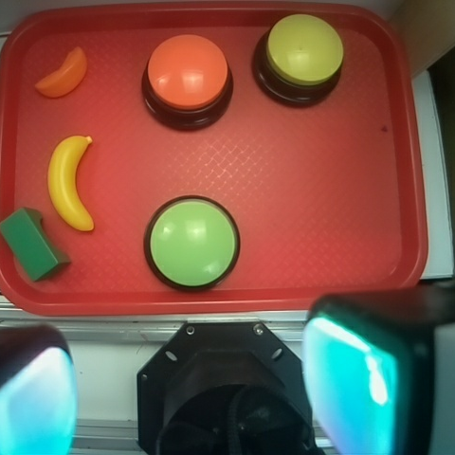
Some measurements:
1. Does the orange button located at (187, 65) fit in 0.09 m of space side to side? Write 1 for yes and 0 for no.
1
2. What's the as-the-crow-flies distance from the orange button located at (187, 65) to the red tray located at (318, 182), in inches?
6.6 in
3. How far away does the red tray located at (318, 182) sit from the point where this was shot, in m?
0.310 m
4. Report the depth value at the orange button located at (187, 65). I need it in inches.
11.0 in
